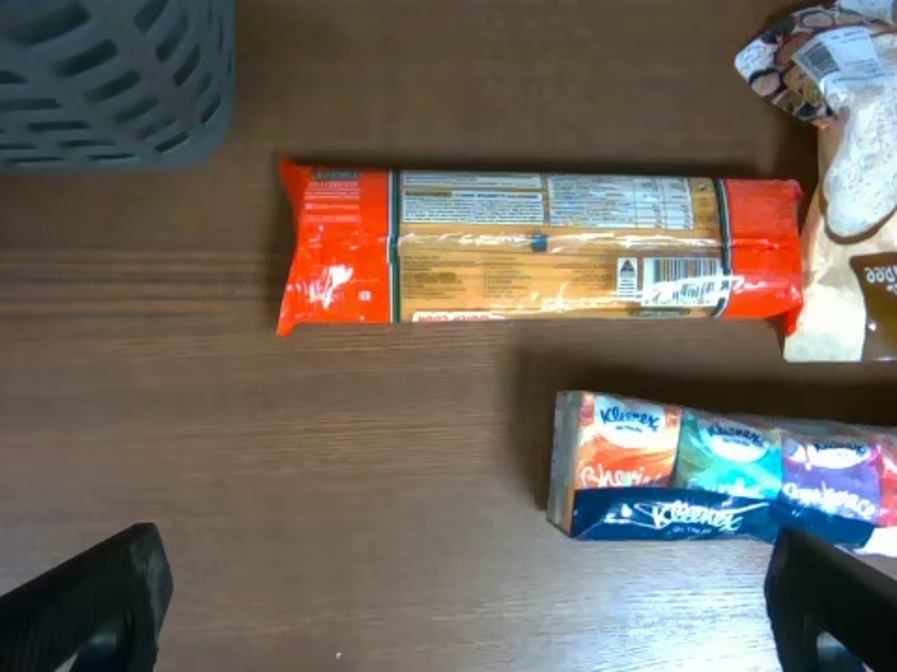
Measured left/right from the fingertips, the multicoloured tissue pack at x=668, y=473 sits 95 millimetres right.
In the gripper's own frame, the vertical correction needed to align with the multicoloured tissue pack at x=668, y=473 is 111 millimetres down.
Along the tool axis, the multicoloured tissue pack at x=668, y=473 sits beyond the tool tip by 167 millimetres.
